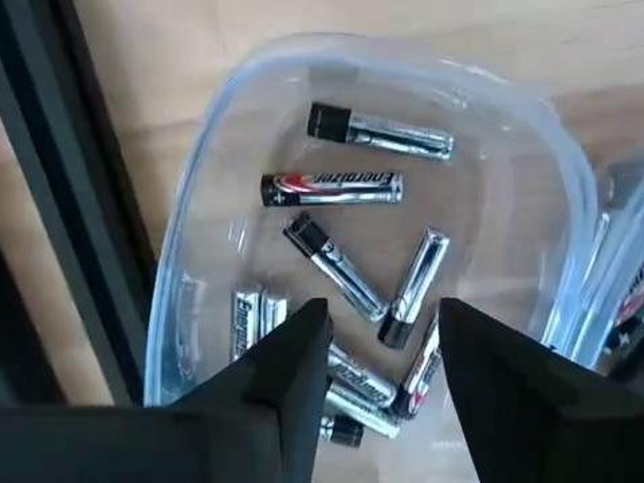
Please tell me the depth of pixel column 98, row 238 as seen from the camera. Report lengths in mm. 138 mm
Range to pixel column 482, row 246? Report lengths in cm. 13.5 cm
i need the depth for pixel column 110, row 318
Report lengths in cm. 14.9 cm
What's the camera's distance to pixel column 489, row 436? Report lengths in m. 0.076 m
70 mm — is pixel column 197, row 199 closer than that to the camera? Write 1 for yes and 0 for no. 0
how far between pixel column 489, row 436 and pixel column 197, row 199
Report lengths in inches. 4.2 in
